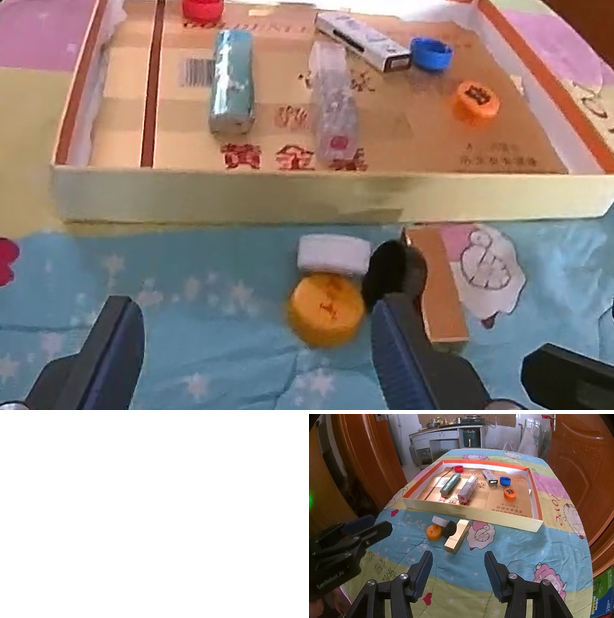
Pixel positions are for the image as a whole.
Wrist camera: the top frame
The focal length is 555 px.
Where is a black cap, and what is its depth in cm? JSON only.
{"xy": [394, 265], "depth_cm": 22.3}
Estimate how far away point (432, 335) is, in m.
0.201
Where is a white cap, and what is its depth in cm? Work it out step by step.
Pixel: (335, 254)
Opposite edges: (297, 250), (368, 259)
Size in pixels = sqrt((368 - 297)^2 + (259 - 250)^2) = 72 px
Real size: about 2.9 cm
Depth = focal length * real size / size in pixels = 555 * 2.9 / 72 = 22.4 cm
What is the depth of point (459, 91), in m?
0.328
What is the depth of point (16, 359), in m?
0.182
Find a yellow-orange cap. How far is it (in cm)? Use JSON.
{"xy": [326, 308], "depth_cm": 21.0}
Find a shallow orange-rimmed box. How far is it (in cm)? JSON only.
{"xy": [339, 198], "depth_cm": 24.5}
